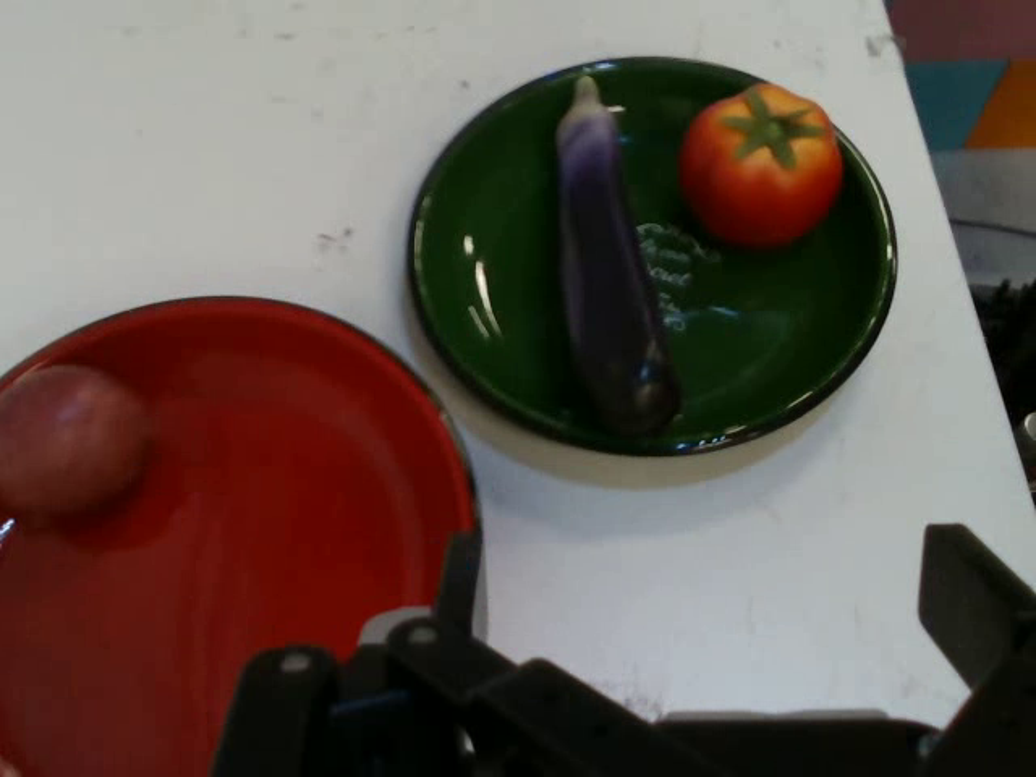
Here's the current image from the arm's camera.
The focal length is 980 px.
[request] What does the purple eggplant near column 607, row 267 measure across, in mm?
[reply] roughly 36 mm
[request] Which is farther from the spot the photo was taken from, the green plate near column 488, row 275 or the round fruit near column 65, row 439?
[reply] The green plate, it's more distant.
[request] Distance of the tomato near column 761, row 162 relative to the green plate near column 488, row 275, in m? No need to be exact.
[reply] 0.14 m or so.
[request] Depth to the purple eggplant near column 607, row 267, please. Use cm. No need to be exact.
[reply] The depth is 43 cm.
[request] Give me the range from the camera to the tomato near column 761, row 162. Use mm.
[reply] 440 mm, roughly.
